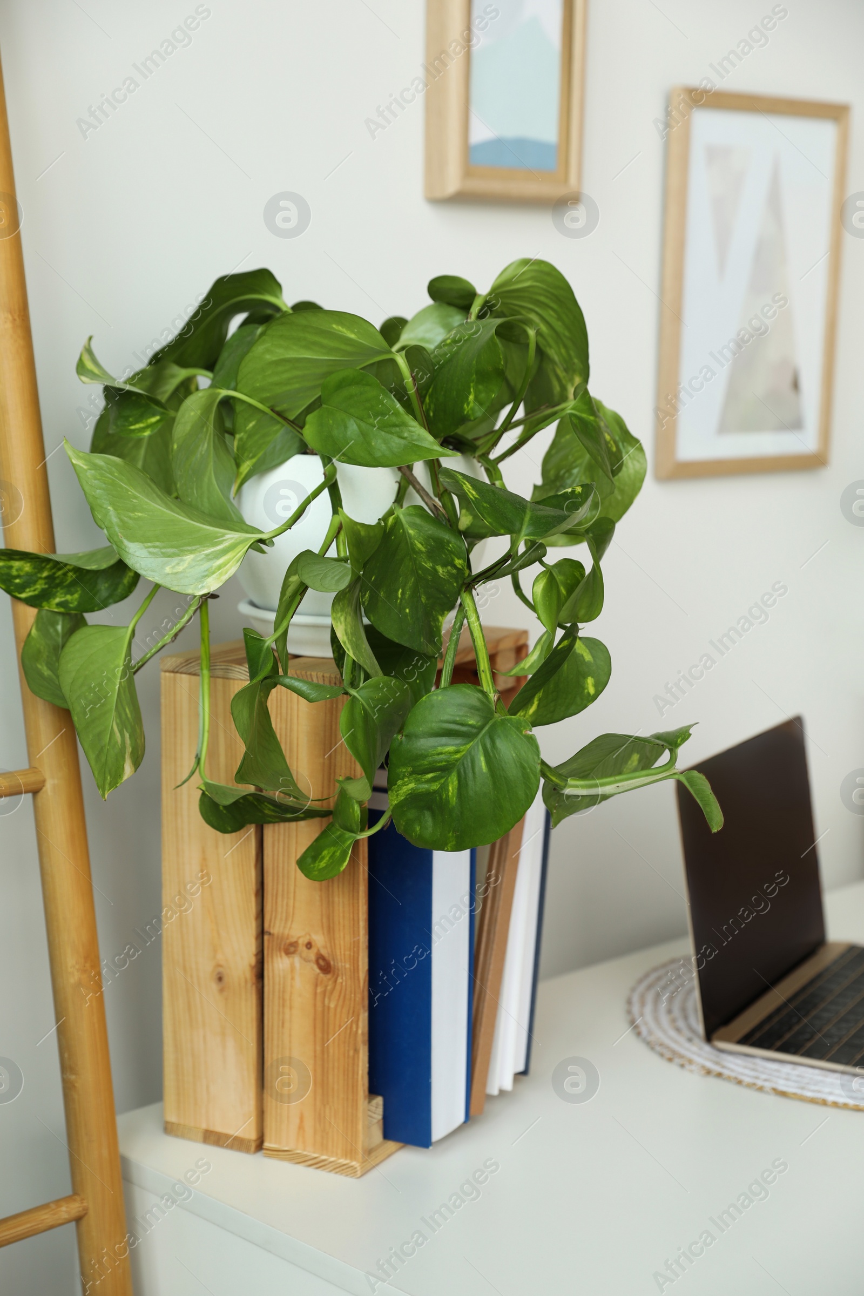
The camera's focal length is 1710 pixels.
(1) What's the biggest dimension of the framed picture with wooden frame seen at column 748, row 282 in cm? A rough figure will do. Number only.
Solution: 35
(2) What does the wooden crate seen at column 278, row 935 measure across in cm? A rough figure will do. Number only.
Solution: 22
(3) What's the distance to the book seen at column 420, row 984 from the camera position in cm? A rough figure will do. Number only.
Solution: 112
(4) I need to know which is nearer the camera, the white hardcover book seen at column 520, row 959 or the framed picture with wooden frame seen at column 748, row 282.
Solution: white hardcover book
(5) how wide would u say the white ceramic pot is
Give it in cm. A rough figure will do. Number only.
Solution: 17
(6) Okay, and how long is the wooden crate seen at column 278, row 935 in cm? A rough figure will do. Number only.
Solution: 33
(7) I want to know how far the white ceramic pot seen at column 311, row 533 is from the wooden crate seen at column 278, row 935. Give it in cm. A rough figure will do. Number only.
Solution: 27
